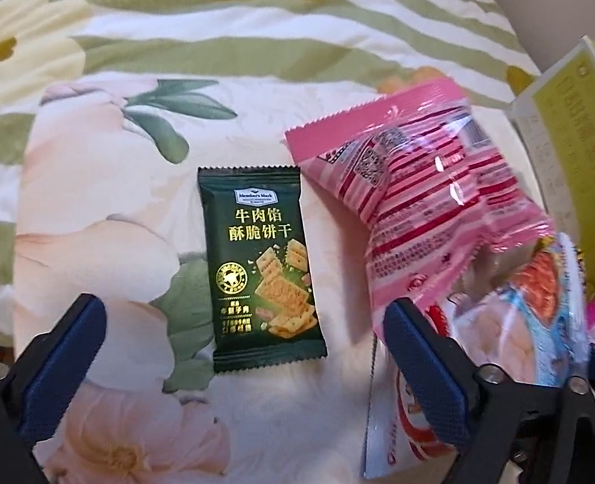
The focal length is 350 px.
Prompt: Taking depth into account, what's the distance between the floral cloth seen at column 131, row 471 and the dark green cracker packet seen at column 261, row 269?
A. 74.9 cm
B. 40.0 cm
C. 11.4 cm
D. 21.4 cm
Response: C

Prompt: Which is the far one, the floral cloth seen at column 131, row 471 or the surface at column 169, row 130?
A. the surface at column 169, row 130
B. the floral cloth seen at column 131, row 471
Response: A

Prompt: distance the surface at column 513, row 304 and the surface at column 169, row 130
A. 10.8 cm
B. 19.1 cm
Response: B

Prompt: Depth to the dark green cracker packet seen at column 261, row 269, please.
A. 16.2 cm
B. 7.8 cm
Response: A

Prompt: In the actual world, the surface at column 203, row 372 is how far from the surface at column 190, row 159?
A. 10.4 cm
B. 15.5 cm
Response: A

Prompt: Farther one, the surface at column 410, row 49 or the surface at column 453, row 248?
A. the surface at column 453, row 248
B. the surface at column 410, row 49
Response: B

